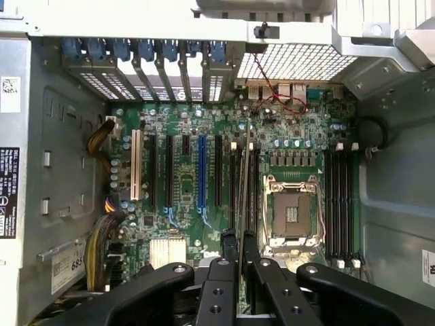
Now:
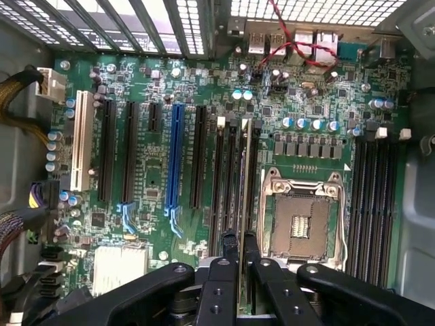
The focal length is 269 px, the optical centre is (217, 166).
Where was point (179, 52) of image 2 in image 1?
[201, 99]
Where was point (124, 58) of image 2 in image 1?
[161, 104]
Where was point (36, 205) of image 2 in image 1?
[112, 210]
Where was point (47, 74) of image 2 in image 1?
[113, 120]
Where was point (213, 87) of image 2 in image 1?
[225, 122]
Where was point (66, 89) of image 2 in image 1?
[121, 129]
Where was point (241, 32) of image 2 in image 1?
[243, 87]
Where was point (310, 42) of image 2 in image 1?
[288, 91]
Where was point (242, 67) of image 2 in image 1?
[244, 108]
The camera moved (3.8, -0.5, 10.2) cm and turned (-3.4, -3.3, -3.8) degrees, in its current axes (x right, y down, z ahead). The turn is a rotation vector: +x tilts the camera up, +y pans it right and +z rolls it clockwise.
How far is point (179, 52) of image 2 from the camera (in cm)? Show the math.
In image 1: (201, 99)
Lens distortion: small
Corrected for the turn = (201, 99) rotated by (3.4, 3.3, 3.8) degrees = (221, 81)
Disparity in x = 221 − 179 = 42 px
Pixels from centre = 221 − 217 = 4 px
Depth = (focal length × move right − pixels from centre × move ahead) ÷ disparity = (269 × 3.8 − 4 × 10.2) ÷ 42 = (1022.2 − 40.8) ÷ 42 = 981.4 ÷ 42 = 23.4 cm
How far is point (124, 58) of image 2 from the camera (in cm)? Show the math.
In image 1: (161, 104)
Lens distortion: small
Corrected for the turn = (161, 104) rotated by (3.4, 3.3, 3.8) degrees = (181, 85)
Disparity in x = 181 − 124 = 57 px
Pixels from centre = 181 − 217 = -36 px
Depth = (focal length × move right − pixels from centre × move ahead) ÷ disparity = (269 × 3.8 − (-36) × 10.2) ÷ 57 = (1022.2 − (-367.2)) ÷ 57 = 1389.4 ÷ 57 = 24.4 cm
